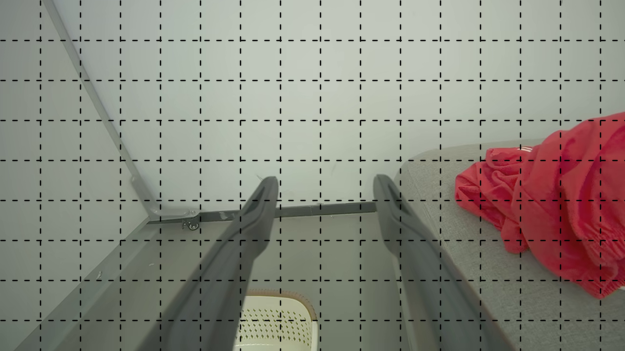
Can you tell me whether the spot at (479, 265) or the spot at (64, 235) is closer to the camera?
spot at (479, 265)
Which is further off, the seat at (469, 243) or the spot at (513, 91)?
spot at (513, 91)
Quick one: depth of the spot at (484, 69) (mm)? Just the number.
626
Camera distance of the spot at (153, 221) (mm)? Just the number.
1035
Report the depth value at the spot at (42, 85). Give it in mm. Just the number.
666
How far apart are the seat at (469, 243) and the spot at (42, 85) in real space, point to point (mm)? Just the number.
1124
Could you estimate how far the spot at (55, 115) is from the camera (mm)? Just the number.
698
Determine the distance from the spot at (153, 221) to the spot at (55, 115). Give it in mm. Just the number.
496
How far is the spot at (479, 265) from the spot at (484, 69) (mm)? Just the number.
602
